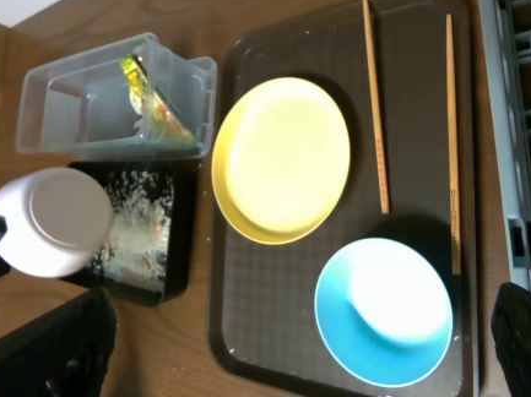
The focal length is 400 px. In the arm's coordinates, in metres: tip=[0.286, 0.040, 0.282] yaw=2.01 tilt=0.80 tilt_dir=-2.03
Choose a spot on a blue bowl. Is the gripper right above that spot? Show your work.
Blue bowl: pixel (388, 358)
Where the gripper would land: (481, 265)
Gap right in the picture ≈ -0.079 m
Gap up in the picture ≈ -0.082 m
Picture right, in the arm's axes = (cos(yaw), sin(yaw)) = (cos(2.01), sin(2.01)) = (-0.425, 0.905)
Picture up, in the arm's axes = (-sin(yaw), cos(yaw)) = (-0.905, -0.425)
Move = gap right · picture right + gap up · picture up = -0.079 · (-0.425, 0.905) + (-0.082) · (-0.905, -0.425) = (0.108, -0.037) m
New position = tip + move = (0.286, 0.040) + (0.108, -0.037) = (0.394, 0.003) m
Distance to move = √(0.108² + (-0.037)²) = 0.114 m
Lined up (within 0.02 m)? 0.114 ≥ 0.02, so no
